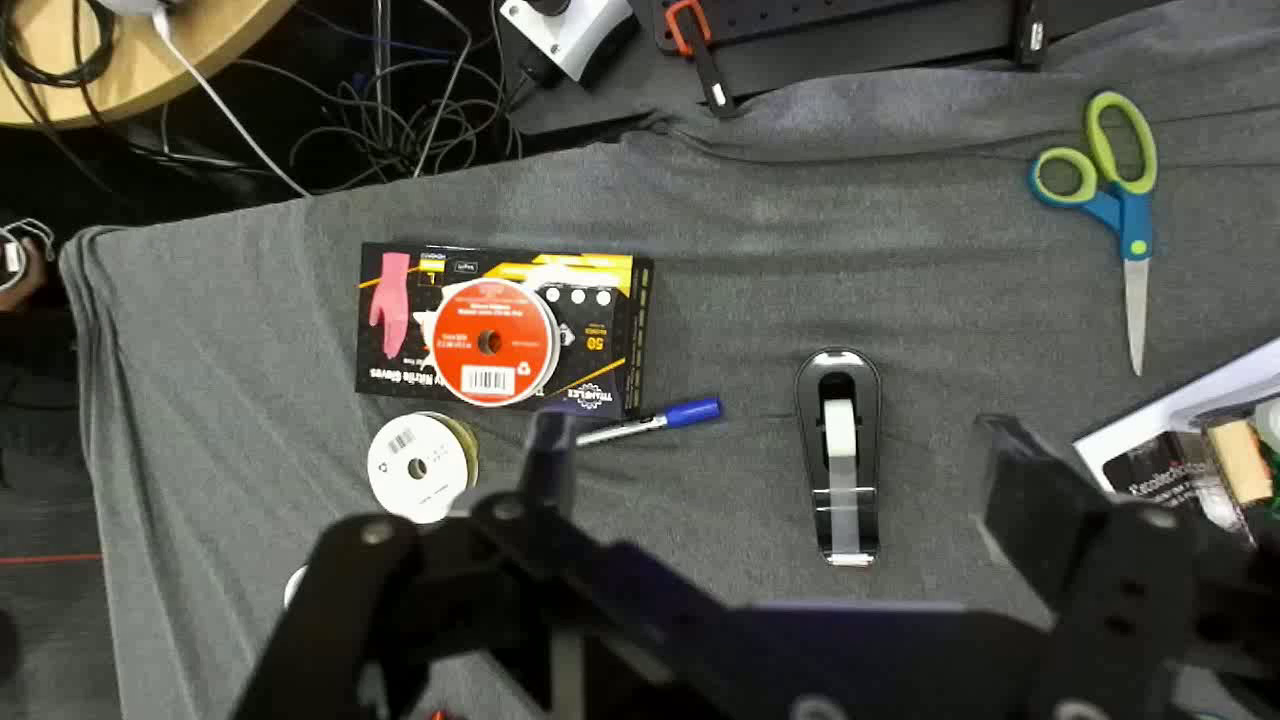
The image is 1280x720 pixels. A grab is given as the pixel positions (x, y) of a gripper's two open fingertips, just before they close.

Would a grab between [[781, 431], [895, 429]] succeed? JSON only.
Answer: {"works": true}

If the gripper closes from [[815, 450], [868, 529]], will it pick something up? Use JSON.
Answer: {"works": false, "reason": "too_narrow"}

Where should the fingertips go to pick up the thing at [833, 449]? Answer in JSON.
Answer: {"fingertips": [[790, 448], [888, 447]]}

